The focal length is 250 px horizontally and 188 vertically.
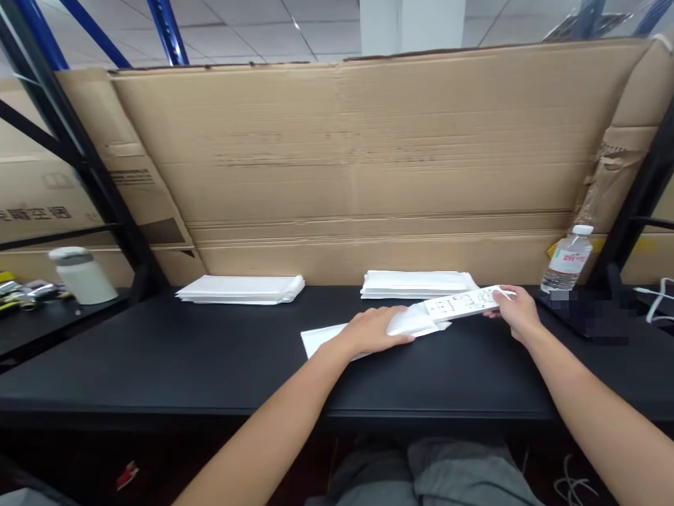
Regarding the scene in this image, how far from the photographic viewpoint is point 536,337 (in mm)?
312

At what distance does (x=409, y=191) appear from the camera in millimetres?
542

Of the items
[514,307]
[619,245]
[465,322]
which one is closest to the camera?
[514,307]

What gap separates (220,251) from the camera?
0.693 metres

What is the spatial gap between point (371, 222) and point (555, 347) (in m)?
0.453

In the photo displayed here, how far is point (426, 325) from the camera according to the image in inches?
16.45

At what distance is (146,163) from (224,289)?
1.239 ft

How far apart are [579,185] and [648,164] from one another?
4.34 inches

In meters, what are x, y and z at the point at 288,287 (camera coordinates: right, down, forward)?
(-0.111, 0.107, 0.608)

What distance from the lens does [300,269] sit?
2.217ft

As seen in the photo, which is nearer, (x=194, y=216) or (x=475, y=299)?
(x=475, y=299)

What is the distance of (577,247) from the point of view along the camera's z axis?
453 millimetres

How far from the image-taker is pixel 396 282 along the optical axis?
1.793 feet

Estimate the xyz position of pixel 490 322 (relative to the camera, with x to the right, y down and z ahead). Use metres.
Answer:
(0.280, 0.168, 0.411)

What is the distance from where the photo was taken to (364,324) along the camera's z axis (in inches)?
15.33

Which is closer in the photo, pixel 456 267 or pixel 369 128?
pixel 369 128

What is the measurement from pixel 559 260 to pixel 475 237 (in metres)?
0.188

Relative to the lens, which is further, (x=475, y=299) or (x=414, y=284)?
(x=414, y=284)

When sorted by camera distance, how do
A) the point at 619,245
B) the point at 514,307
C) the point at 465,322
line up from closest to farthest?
the point at 514,307 < the point at 465,322 < the point at 619,245

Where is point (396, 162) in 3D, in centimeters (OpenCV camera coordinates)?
(12.7, -25.2, 52.1)

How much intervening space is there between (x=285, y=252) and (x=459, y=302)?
0.444 meters

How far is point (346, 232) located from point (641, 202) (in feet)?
2.111

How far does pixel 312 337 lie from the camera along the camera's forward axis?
43.6 cm
